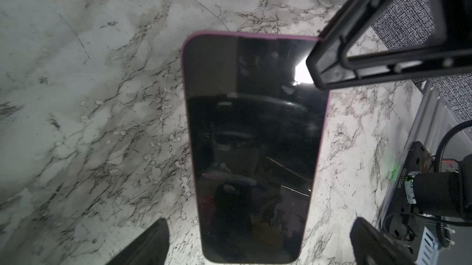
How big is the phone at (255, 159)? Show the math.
Actual span ≈ 13.4 cm
Opposite edges: (255, 34), (255, 263)
Span in the image = 263 - 34 = 229 px
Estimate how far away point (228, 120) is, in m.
0.093
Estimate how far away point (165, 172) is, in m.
0.192
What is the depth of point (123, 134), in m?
0.187
